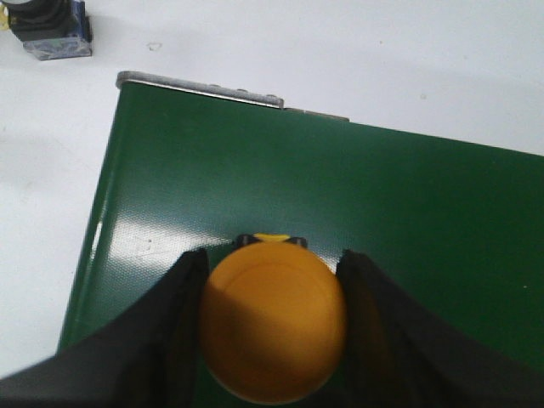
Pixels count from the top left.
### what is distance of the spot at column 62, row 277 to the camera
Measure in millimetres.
244

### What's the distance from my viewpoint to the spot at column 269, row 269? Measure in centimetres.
10.9

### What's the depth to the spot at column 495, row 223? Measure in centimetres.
19.8

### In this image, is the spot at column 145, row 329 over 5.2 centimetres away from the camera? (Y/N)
Y

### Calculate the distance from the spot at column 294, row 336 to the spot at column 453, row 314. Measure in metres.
0.115

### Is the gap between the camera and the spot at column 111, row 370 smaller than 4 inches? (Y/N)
Y

